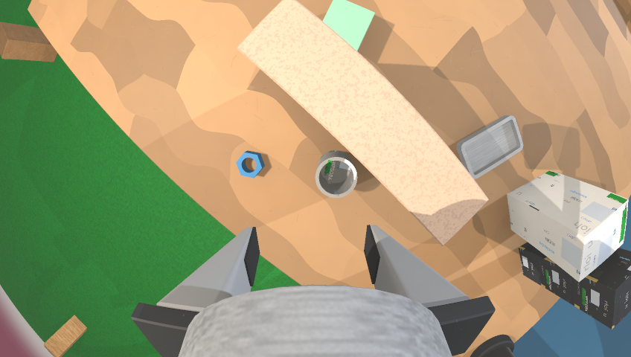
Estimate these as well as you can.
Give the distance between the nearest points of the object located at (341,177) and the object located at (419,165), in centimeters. 1.2
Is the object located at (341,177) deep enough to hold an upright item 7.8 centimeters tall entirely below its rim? no
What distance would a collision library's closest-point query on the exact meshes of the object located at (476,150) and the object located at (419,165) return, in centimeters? 6.5
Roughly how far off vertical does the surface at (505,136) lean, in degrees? 90
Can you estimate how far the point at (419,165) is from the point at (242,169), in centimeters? 21.0
